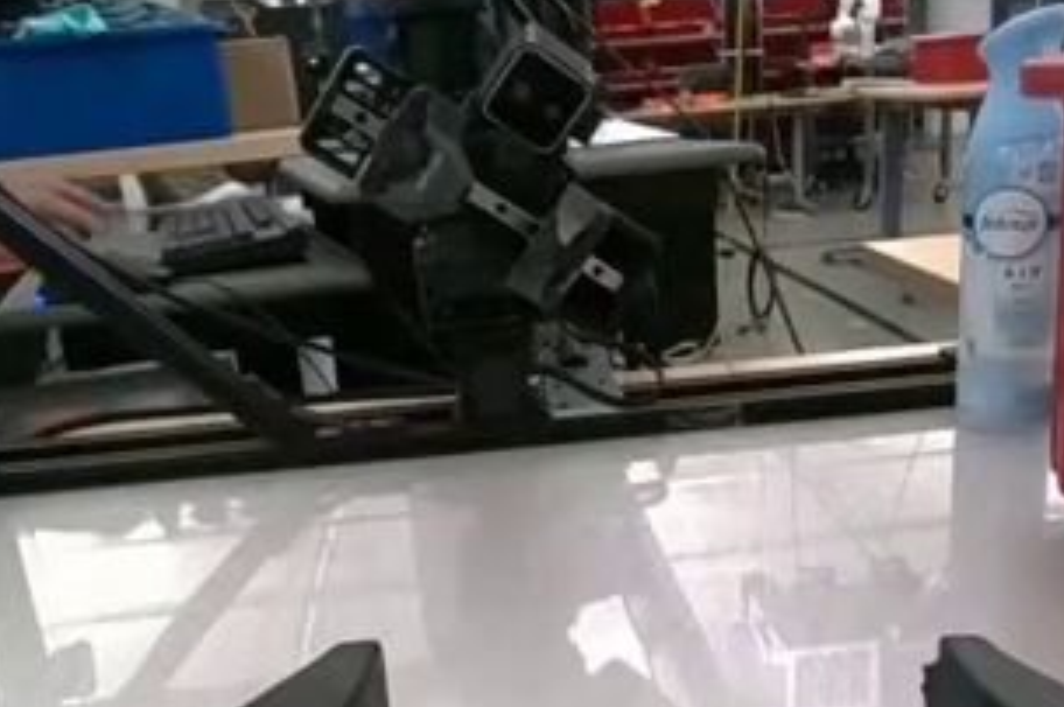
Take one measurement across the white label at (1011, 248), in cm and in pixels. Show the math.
Real size ≈ 13.5 cm
Opposite edges: (1011, 145), (1011, 358)
Size in pixels = 358 - 145 = 213 px
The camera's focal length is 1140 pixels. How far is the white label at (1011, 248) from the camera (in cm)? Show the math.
Depth = focal length * real size / size in pixels = 1140 * 13.5 / 213 = 72.3 cm
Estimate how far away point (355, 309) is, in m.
1.193
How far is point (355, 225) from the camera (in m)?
1.225
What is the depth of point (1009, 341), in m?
0.742
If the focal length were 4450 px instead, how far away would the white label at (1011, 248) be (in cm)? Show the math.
Depth = focal length * real size / size in pixels = 4450 * 13.5 / 213 = 282.0 cm
